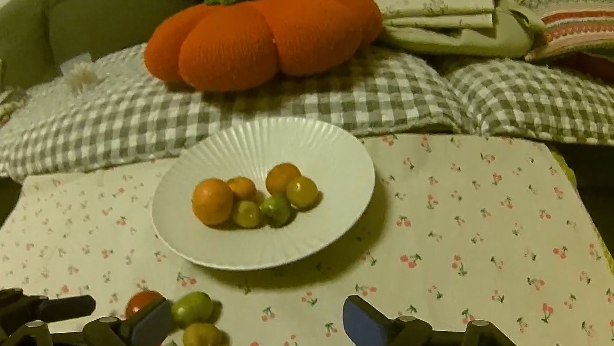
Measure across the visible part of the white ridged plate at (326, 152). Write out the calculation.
Actual size ≈ 20.6 cm
Opposite edges: (154, 226), (372, 162)
Size in pixels = √((372 - 154)² + (226 - 162)²) = 227 px
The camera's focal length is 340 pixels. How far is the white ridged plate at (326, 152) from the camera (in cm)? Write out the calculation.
Distance from the camera = focal length · actual size / size in pixels = 340 · 20.6 / 227 = 30.9 cm
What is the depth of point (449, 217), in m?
0.277
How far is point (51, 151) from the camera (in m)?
0.480
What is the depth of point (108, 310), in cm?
28.5
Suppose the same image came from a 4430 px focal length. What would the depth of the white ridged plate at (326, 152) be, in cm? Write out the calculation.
Distance from the camera = focal length · actual size / size in pixels = 4430 · 20.6 / 227 = 402.0 cm
